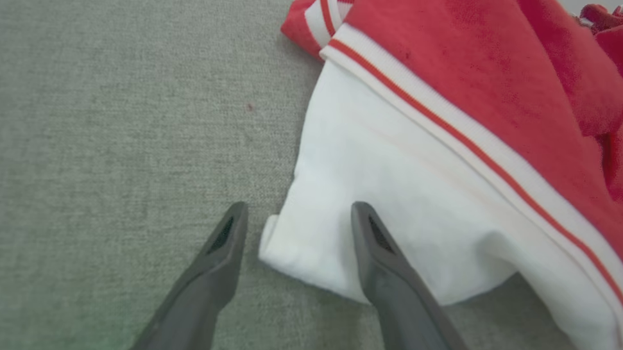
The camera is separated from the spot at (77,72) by 0.109 metres.
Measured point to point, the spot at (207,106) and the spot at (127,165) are 0.037 metres apart.
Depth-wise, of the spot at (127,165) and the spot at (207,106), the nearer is the spot at (127,165).
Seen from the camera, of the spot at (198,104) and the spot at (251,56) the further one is the spot at (251,56).
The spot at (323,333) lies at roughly 0.084 metres from the camera.
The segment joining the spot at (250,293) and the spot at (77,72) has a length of 0.102 metres.
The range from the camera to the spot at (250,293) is 0.085 metres.
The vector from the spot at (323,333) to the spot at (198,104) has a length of 0.089 metres.
